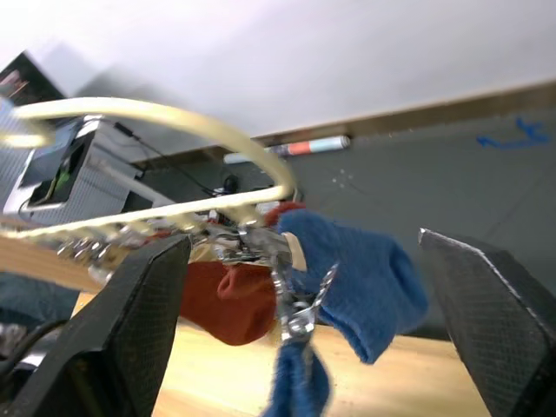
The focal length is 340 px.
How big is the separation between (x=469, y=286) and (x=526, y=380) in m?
0.023

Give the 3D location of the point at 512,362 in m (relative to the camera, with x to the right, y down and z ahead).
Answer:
(0.046, 0.030, 0.065)

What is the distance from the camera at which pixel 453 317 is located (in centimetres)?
8.6

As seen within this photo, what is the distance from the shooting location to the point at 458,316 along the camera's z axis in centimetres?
8.4

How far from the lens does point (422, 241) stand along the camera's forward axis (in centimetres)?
10.8

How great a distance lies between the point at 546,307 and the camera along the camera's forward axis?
0.063 m

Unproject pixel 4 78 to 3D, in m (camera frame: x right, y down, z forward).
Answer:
(-0.855, -0.402, 1.047)

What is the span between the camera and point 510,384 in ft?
0.216

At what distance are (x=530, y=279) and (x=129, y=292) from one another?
0.083 m

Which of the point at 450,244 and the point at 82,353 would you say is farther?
the point at 450,244

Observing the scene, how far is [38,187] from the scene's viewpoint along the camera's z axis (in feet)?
3.448

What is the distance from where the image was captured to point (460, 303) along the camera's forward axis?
8.4 cm

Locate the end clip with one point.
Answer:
(295, 304)

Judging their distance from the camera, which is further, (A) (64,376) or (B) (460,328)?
(B) (460,328)

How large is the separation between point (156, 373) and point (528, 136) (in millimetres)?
1156

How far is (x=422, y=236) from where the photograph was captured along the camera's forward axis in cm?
10.4

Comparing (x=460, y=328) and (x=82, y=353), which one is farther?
(x=460, y=328)
